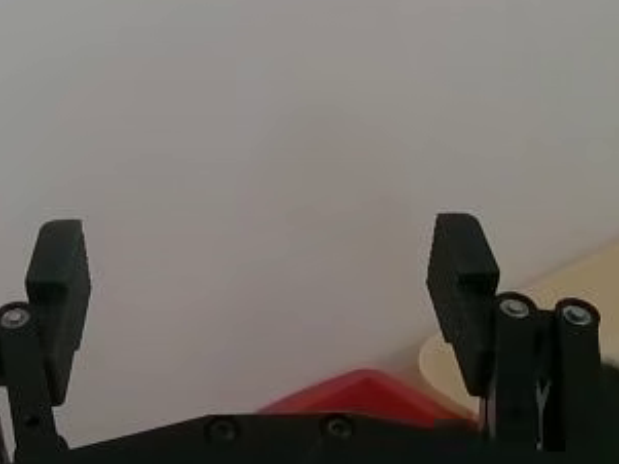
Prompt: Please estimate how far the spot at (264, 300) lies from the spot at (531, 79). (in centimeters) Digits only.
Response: 23.3

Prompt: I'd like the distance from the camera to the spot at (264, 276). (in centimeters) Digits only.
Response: 46.3

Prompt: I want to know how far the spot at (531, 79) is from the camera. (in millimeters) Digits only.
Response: 540

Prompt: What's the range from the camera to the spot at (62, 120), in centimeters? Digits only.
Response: 36.0

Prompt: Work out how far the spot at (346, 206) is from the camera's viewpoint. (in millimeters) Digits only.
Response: 487

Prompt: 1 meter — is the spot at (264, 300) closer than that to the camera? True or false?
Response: True

